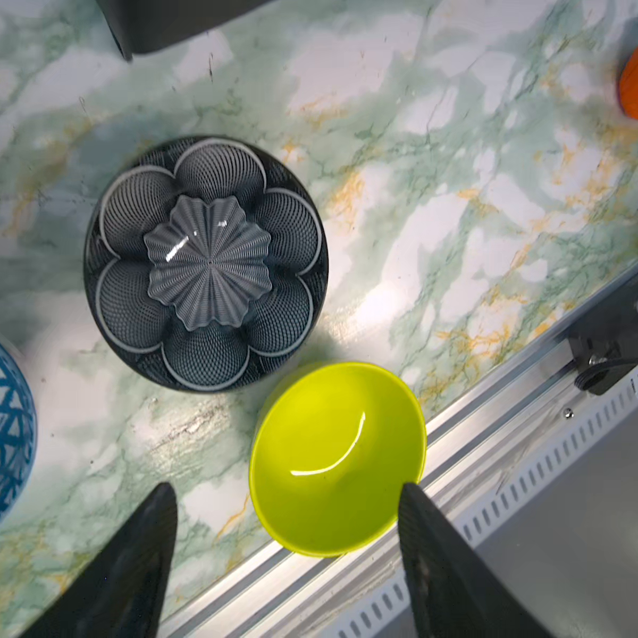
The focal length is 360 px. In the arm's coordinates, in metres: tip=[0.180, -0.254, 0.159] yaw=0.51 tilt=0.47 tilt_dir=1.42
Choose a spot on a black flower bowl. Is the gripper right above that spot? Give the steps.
Black flower bowl: pixel (205, 262)
Going straight down, the gripper lands at: (227, 390)
Gap right in the image ≈ -0.004 m
Gap up in the image ≈ 0.060 m
Image right, in the arm's axes = (cos(yaw), sin(yaw)) = (cos(0.51), sin(0.51)) = (0.873, 0.488)
Image up, in the arm's axes = (-sin(yaw), cos(yaw)) = (-0.488, 0.873)
Move = gap right · image right + gap up · image up = -0.004 · (0.873, 0.488) + 0.060 · (-0.488, 0.873) = (-0.033, 0.050) m
Target = tip + move = (0.180, -0.254) + (-0.033, 0.050) = (0.147, -0.204) m
Length of the move = √((-0.033)² + 0.050²) = 0.060 m
Lined up (within 0.02 m)? 0.060 ≥ 0.02, so no
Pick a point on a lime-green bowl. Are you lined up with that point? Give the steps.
Lime-green bowl: pixel (340, 446)
Going straight down, the gripper lands at: (227, 390)
Gap right in the image ≈ 0.087 m
Gap up in the image ≈ -0.065 m
Image right, in the arm's axes = (cos(yaw), sin(yaw)) = (cos(0.51), sin(0.51)) = (0.873, 0.488)
Image up, in the arm's axes = (-sin(yaw), cos(yaw)) = (-0.488, 0.873)
Move = gap right · image right + gap up · image up = 0.087 · (0.873, 0.488) + (-0.065) · (-0.488, 0.873) = (0.108, -0.014) m
Target = tip + move = (0.180, -0.254) + (0.108, -0.014) = (0.288, -0.268) m
Length of the move = √(0.108² + (-0.014)²) = 0.109 m
Lined up (within 0.02 m)? 0.109 ≥ 0.02, so no
